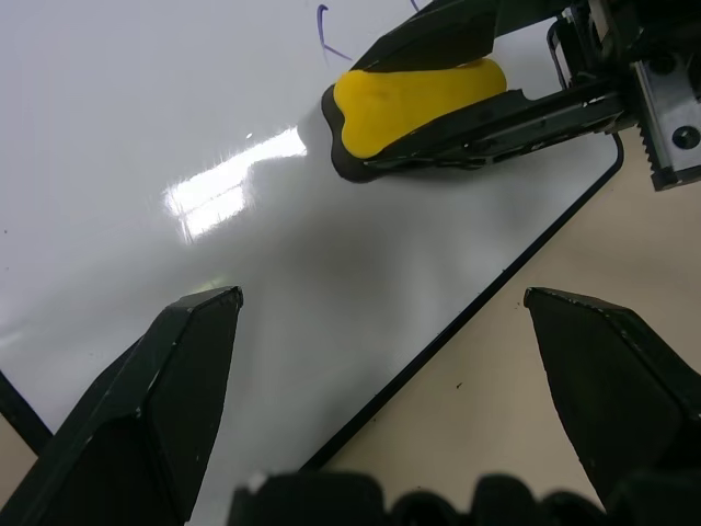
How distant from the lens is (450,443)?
15.2cm

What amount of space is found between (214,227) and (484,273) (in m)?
0.11

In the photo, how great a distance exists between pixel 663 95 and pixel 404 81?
75 millimetres

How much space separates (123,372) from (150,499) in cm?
1.9

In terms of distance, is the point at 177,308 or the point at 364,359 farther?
the point at 364,359

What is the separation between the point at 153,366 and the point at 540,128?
0.12 m

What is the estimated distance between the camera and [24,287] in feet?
0.36

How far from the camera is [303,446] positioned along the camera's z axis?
0.14 metres

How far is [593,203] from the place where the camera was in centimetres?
22.3

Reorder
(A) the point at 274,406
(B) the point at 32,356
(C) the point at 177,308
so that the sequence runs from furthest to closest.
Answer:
(A) the point at 274,406 > (B) the point at 32,356 > (C) the point at 177,308

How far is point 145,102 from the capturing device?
0.13 meters

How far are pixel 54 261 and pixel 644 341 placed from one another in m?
0.14

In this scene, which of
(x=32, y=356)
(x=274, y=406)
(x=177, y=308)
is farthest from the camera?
(x=274, y=406)

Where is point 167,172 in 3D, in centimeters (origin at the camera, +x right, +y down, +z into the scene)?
(-5.6, -2.8, 13.1)

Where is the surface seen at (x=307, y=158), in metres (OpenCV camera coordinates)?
(-0.015, -0.038, 0.153)

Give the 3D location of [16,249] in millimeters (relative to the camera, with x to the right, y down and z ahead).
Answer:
(-86, -4, 111)

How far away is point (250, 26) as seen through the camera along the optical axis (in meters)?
0.15

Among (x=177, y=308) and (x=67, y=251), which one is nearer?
(x=177, y=308)

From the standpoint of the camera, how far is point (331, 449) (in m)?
0.14

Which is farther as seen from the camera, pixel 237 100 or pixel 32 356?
pixel 237 100

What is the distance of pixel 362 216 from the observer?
0.526 feet

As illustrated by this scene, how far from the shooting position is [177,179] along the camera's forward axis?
0.13 metres
